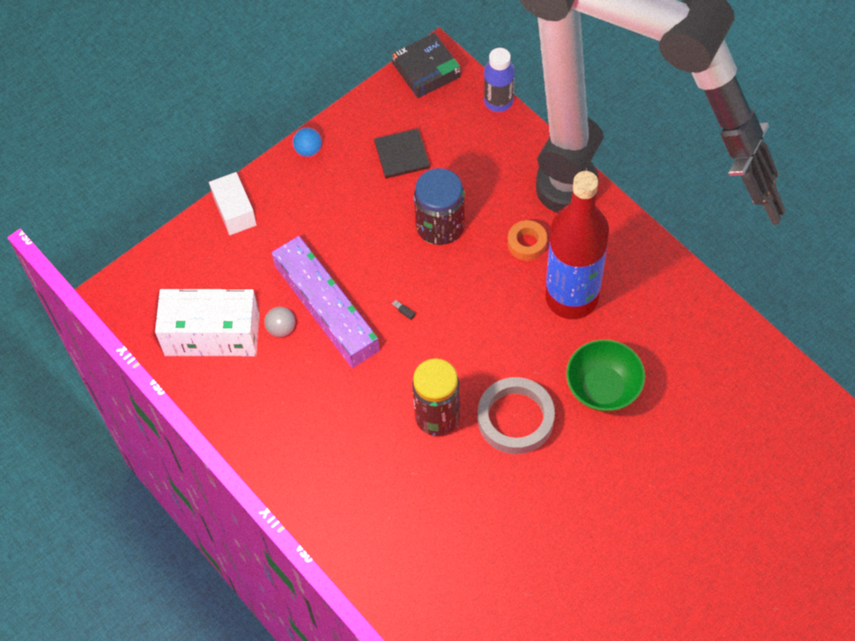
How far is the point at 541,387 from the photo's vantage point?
2.102 metres

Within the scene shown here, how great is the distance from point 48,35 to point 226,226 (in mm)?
1157

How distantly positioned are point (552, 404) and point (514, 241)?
0.861 ft

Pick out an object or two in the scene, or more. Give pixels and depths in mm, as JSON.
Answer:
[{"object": "bottle", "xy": [499, 81], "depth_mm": 2273}]

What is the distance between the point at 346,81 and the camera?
10.236 ft

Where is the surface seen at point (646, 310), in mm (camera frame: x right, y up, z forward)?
(309, 14, 2178)

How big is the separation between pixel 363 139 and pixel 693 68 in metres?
0.601

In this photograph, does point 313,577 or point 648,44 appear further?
point 648,44

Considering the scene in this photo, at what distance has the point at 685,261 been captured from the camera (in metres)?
2.213

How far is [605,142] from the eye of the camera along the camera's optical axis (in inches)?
119.53

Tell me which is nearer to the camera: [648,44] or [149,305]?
[149,305]

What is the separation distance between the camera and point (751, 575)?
199.8 centimetres

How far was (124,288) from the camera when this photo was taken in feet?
7.273

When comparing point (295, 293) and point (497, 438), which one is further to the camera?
point (295, 293)

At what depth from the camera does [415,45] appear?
236.8 cm

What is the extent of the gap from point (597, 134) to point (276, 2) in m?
1.255

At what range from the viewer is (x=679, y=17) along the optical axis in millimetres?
1871

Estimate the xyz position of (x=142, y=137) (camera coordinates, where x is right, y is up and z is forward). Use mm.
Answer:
(-567, 363, 3070)
